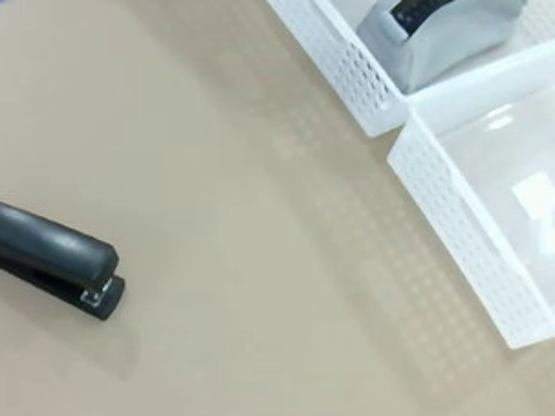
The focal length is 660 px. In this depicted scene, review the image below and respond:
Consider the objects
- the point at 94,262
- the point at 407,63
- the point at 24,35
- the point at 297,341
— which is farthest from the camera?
the point at 407,63

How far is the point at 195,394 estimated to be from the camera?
0.434 m

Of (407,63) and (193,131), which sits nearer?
(193,131)

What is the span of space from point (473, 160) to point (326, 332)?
22.8 cm

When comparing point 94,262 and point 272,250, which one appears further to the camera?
point 272,250

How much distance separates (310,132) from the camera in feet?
1.828

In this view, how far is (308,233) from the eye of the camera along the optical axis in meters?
0.513

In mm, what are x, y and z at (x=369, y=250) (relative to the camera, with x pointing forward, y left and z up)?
(522, -73, -32)

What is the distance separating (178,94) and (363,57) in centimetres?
15.3

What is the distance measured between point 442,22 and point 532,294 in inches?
10.37

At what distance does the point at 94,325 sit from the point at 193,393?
0.082 metres

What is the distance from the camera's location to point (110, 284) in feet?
1.440

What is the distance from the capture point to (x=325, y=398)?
0.458 meters

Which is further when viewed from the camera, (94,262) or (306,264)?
(306,264)

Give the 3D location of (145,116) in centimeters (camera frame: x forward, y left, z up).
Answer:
(52.1, 10.4, 7.4)

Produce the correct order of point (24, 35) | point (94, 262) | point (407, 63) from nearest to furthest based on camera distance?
1. point (94, 262)
2. point (24, 35)
3. point (407, 63)

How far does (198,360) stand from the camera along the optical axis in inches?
17.52

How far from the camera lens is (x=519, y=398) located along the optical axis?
1.652ft

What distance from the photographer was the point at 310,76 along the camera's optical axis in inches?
23.07

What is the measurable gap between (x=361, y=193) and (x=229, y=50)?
170mm

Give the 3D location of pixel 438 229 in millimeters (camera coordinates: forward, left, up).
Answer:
(541, -134, -17)

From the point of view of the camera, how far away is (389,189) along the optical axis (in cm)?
55.4

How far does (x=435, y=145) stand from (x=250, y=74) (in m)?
0.174
